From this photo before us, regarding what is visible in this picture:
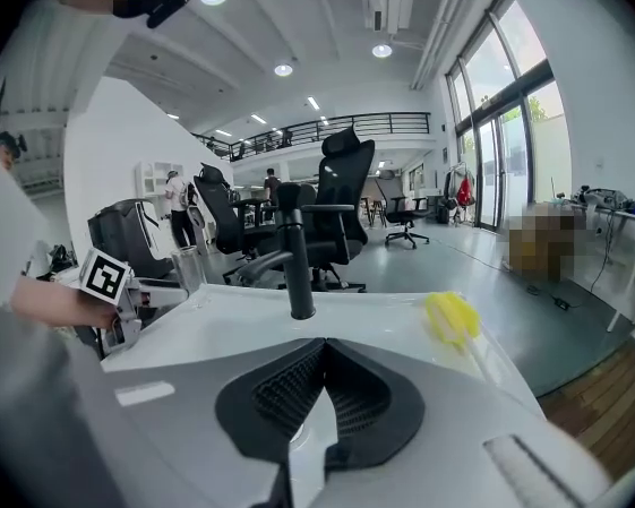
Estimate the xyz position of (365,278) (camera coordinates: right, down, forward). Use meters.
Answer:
(0.411, 0.217, 1.437)

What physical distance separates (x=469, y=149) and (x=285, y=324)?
5.208 m

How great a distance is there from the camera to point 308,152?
210.91 inches

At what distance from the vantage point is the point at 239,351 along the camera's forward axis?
23.1cm

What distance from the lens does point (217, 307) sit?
1.088ft

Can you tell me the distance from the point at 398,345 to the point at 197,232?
364.2 centimetres

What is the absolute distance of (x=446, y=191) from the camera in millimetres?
3443

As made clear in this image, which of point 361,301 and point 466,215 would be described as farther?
point 466,215

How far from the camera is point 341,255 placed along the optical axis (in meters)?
0.771

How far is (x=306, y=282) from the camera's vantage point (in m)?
0.269

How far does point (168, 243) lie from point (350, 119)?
6080 millimetres

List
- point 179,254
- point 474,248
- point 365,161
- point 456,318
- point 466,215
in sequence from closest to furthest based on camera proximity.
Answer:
point 456,318
point 179,254
point 365,161
point 474,248
point 466,215

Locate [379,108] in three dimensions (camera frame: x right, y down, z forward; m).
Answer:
(1.947, -4.733, 4.321)

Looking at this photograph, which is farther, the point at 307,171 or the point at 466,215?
the point at 307,171

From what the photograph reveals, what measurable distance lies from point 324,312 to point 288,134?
7103mm

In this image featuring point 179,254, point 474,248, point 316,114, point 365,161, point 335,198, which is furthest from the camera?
point 316,114

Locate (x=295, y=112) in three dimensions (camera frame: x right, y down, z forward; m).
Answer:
(-0.838, -5.150, 5.190)

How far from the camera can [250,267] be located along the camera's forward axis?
0.197 meters

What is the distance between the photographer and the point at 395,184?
91.38 inches

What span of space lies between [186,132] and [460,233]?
243.10 inches

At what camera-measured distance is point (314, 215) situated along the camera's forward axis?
1.233 metres

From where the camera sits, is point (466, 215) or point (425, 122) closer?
point (466, 215)

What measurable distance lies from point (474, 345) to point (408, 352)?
9.6 centimetres
